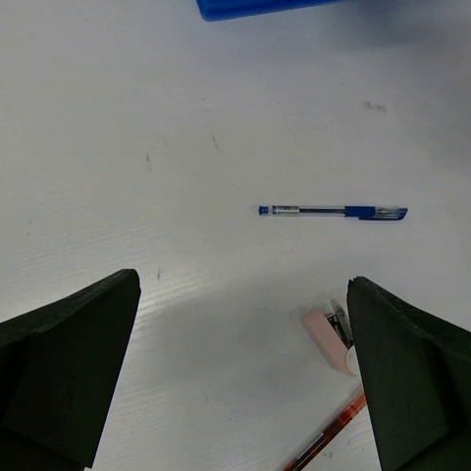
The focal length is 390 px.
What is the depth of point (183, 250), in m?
0.339
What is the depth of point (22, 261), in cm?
31.4
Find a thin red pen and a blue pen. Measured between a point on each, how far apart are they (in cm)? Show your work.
Thin red pen: pixel (355, 406), depth ≈ 33.9 cm
Blue pen: pixel (368, 213), depth ≈ 37.2 cm
Difference across the image ≈ 17.4 cm
Depth difference = 37.2 - 33.9 = 3.3 cm
Straight-line distance = sqrt(difference across the image^2 + depth difference^2) = sqrt(17.4^2 + 3.3^2) = 17.7 cm
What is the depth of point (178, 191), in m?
0.348
